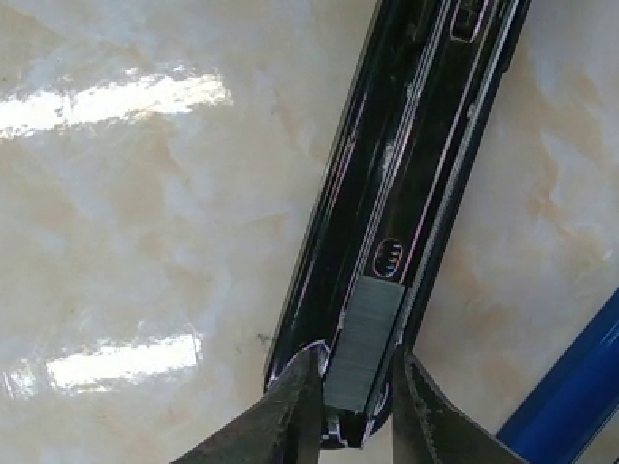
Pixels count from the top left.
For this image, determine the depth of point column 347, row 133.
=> Around 14.3 cm.
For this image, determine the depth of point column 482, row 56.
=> Around 13.4 cm.
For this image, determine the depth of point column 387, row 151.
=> Around 14.0 cm.
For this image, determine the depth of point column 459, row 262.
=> Around 16.5 cm.
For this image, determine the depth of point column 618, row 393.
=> Around 16.2 cm.
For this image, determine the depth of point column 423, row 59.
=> Around 13.5 cm.
